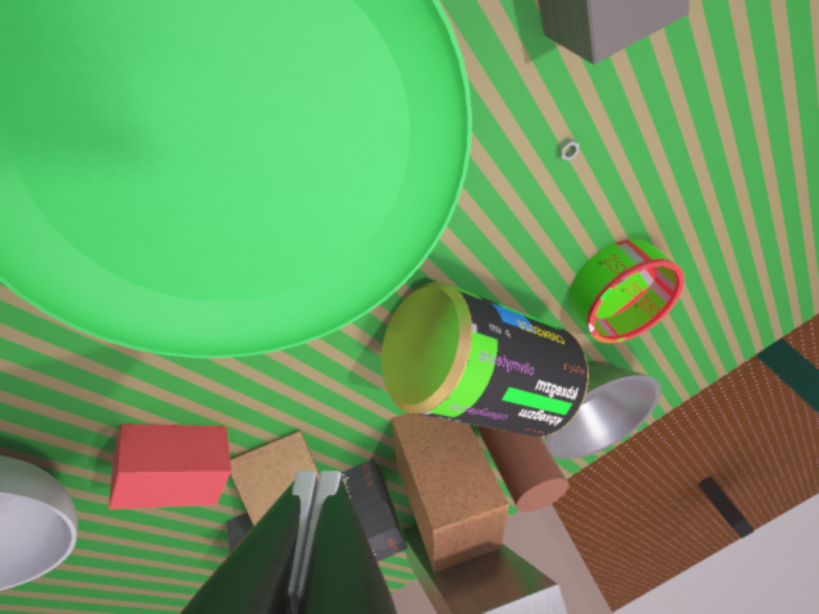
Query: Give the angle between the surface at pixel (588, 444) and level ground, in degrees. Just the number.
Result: 59
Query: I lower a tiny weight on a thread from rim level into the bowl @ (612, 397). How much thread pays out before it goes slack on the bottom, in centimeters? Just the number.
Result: 3.2
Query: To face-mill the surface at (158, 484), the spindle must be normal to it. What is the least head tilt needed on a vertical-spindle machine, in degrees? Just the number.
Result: 0
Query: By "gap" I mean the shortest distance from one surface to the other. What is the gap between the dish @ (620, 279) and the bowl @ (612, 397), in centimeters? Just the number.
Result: 2.8
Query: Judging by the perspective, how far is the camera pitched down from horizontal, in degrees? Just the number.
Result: 44
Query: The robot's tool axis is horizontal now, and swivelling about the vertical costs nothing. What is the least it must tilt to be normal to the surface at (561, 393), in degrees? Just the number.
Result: 62
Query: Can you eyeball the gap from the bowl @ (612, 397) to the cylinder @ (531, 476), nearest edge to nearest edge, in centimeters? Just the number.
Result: 0.4
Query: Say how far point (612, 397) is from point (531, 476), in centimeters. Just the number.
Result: 12.5
